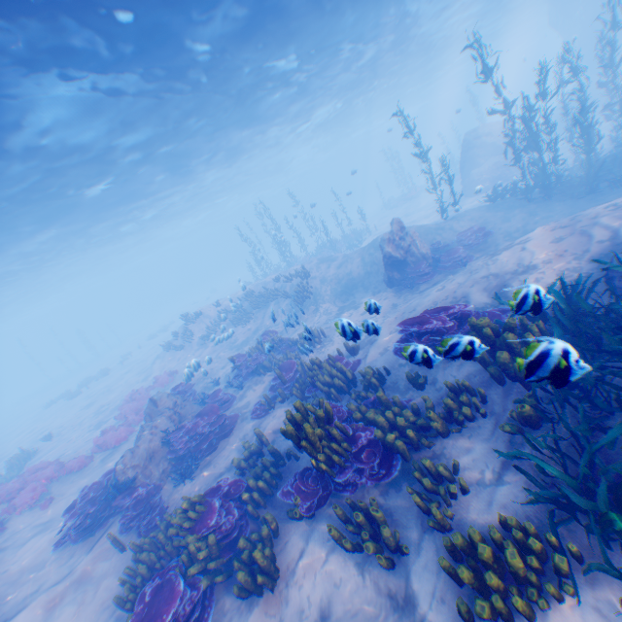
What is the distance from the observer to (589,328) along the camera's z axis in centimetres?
498

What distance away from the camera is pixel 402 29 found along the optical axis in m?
21.5

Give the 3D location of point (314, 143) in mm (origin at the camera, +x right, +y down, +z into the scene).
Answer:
(494, -24342, 45156)

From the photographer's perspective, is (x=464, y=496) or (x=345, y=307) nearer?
(x=464, y=496)

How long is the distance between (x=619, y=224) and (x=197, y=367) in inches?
646

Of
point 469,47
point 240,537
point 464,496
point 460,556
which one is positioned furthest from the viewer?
point 469,47

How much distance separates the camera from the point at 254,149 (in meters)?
31.4

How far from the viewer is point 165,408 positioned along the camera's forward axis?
11.6 m

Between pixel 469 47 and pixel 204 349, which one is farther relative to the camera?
pixel 204 349

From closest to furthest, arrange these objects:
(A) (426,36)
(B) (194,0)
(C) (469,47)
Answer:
(B) (194,0), (C) (469,47), (A) (426,36)

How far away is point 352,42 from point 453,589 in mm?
25385

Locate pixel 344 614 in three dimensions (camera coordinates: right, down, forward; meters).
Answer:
(0.49, 4.45, 4.55)

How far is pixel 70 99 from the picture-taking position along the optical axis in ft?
38.0

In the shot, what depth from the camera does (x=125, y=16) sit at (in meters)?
9.41

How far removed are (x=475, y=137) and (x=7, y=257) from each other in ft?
127

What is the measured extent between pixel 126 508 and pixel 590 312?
1151 centimetres

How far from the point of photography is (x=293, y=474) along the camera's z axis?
7.38 meters

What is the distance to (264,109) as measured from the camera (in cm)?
2250

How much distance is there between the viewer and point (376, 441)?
19.8ft

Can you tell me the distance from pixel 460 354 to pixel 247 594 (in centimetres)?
564

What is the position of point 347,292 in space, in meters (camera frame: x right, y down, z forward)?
(2.05, -1.06, 17.47)

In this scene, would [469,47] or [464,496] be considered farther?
[469,47]

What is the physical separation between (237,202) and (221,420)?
61026 millimetres
